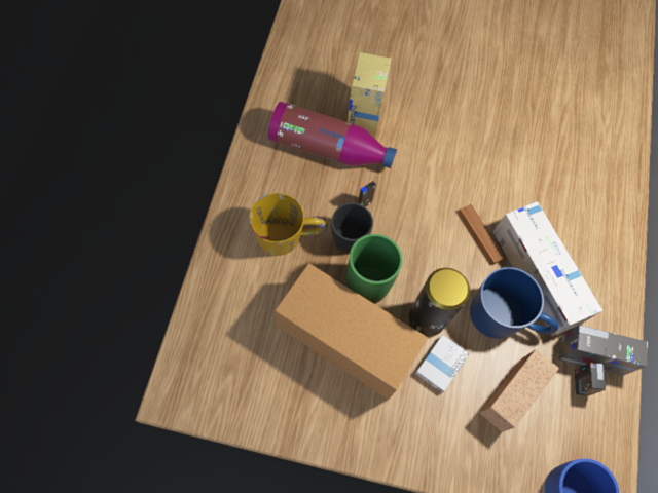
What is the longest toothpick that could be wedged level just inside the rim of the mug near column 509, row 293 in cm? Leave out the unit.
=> 7.7
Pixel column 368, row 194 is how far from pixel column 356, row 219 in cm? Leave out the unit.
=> 3.9
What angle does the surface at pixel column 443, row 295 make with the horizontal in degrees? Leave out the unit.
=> 0
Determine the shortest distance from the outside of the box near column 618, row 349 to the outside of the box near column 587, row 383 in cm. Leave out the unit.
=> 0.6
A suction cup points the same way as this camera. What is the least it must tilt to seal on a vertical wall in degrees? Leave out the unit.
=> 68
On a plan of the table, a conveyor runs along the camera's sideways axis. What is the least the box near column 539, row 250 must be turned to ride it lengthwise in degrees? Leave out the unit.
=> 67
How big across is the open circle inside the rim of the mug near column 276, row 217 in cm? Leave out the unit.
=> 7.1
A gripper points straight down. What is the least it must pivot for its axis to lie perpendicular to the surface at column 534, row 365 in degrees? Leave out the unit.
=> 0
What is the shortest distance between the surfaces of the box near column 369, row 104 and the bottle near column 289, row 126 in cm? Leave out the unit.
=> 0.6
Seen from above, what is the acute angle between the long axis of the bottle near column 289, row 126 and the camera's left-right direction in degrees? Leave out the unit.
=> 19
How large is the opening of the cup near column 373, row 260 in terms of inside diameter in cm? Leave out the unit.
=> 6.0
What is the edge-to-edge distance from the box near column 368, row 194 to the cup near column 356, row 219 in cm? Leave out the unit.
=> 1.9
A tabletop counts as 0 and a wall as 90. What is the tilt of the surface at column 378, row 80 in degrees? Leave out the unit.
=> 0
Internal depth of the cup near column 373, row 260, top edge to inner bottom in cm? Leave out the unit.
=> 9.8
